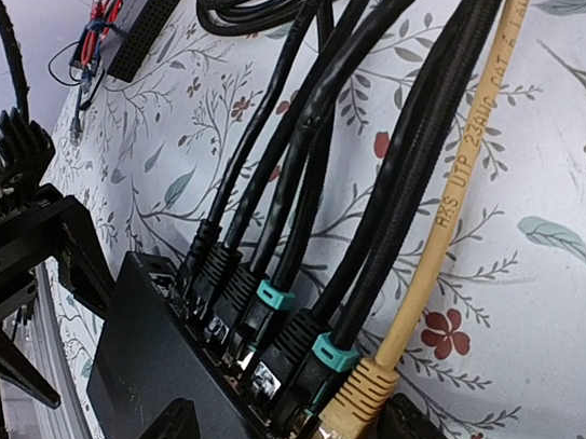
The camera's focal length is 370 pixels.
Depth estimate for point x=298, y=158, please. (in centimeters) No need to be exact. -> It's about 11 cm away.
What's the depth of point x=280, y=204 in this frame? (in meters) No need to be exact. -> It's roughly 0.11 m from the lens.
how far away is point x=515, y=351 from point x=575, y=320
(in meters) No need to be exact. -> Best guess: 0.02 m.
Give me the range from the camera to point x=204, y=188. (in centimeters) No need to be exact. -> About 18 cm.
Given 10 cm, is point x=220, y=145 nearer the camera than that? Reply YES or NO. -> NO
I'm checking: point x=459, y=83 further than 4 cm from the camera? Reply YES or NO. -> YES
